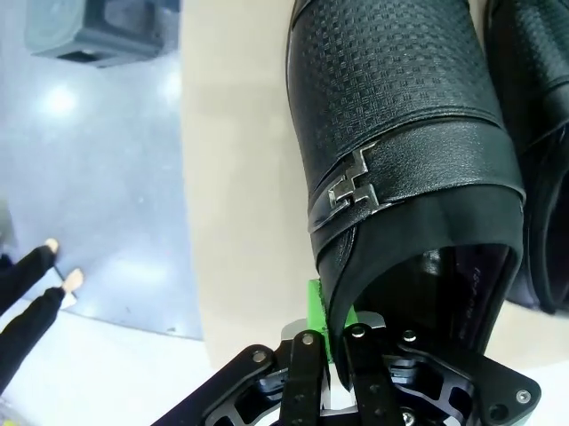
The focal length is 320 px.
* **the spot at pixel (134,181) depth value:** 116.2cm
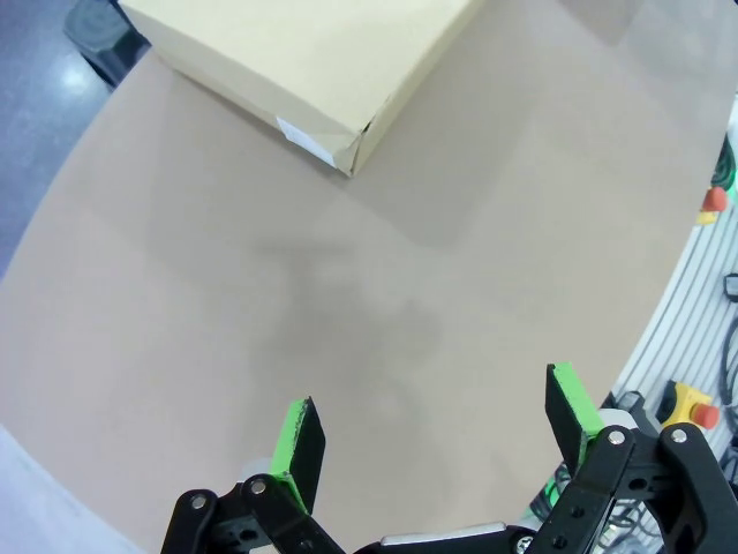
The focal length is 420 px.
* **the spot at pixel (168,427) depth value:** 34.5cm
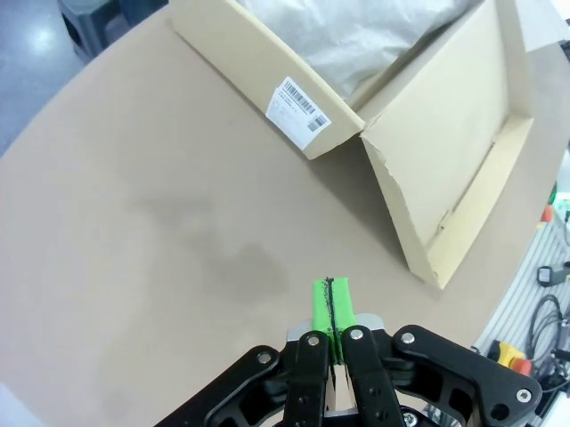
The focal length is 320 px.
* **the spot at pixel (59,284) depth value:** 25.9cm
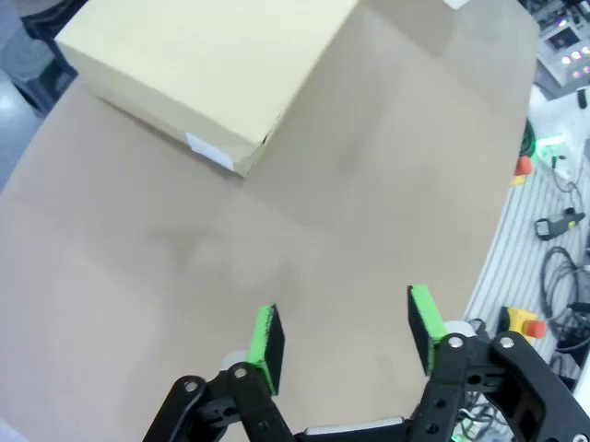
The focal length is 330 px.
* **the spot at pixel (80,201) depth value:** 30.7cm
